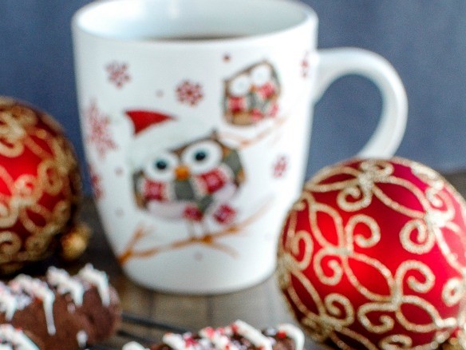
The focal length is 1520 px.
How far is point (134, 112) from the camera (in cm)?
57.4
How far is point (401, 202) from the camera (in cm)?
53.0
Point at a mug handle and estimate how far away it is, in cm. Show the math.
Position in the image: (385, 85)
Opposite edges: (337, 48), (400, 140)
Apparent size = √((400 − 337)² + (140 − 48)²) = 112 px
True size ≈ 4.4 cm
Distance = focal length × true size ÷ apparent size = 1520 × 4.4 ÷ 112 = 59.7 cm
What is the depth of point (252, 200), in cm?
59.5
